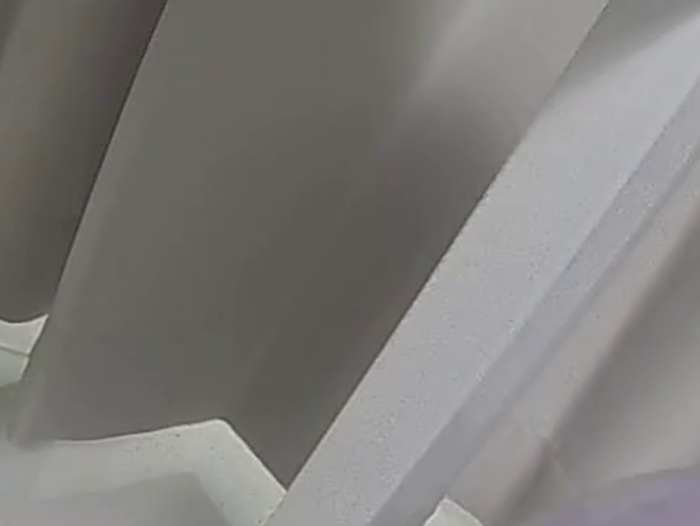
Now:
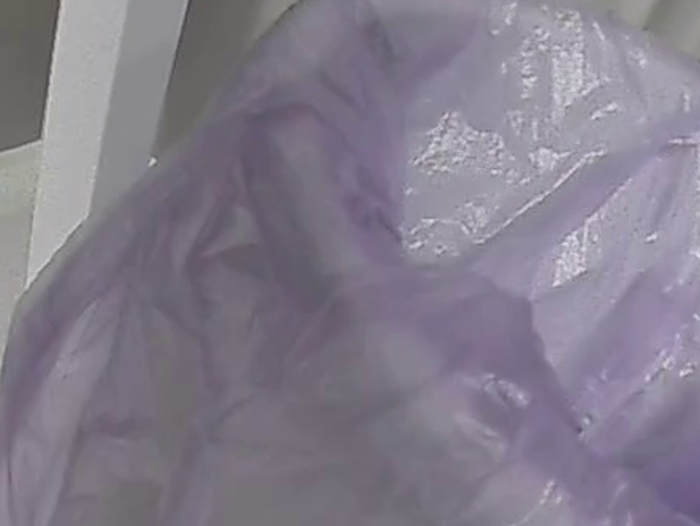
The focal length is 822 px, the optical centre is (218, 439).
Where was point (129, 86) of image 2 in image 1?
out of view
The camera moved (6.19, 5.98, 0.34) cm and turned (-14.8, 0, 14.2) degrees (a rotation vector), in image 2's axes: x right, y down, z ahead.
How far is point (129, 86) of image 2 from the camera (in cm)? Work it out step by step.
Same point in image 1: out of view, so can't triangulate
Depth by eye ~ 21.5 cm
